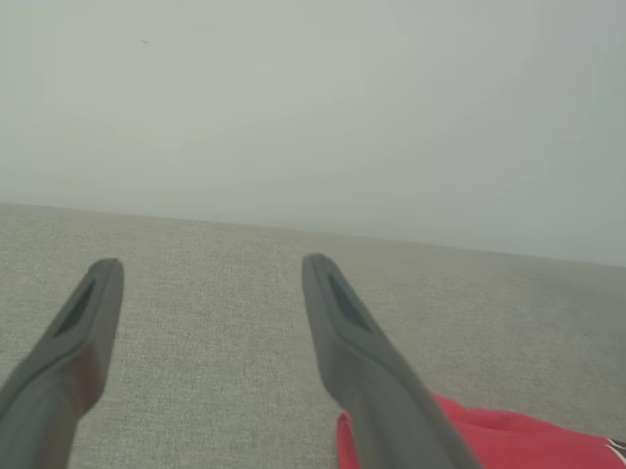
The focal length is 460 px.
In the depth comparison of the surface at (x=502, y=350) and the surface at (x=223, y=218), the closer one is the surface at (x=502, y=350).
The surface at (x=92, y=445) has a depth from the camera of 22.5 cm.
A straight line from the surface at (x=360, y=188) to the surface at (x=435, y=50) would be 20.8 cm long.
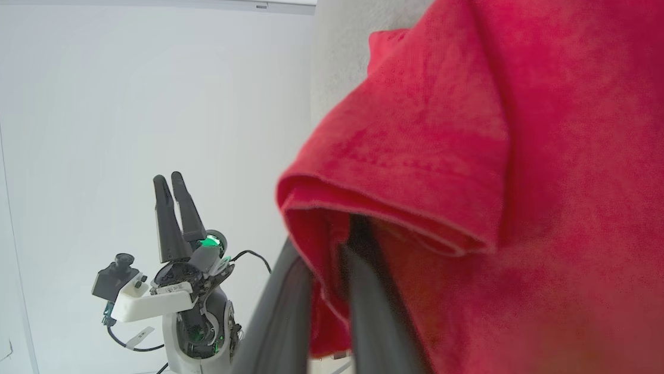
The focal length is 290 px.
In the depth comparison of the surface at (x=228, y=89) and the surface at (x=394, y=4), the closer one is the surface at (x=394, y=4).
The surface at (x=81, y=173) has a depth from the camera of 76.2 cm.
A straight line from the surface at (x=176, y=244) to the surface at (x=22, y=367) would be 105.5 cm long.
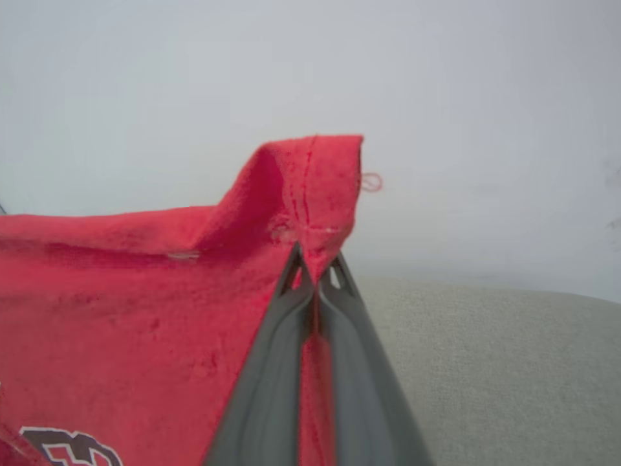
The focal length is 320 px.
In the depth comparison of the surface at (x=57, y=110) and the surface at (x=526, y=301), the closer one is the surface at (x=526, y=301).
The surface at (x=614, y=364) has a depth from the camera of 30.7 cm.
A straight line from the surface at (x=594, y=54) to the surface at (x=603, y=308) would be 32.0 cm long.
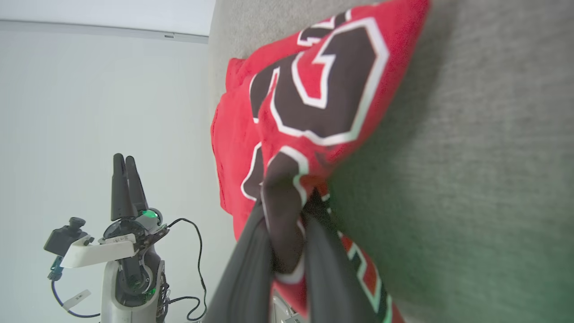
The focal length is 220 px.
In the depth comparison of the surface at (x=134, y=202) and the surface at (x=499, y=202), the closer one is the surface at (x=499, y=202).
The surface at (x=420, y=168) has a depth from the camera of 7.9 cm.
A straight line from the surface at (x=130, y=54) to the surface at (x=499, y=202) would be 99.4 cm long.
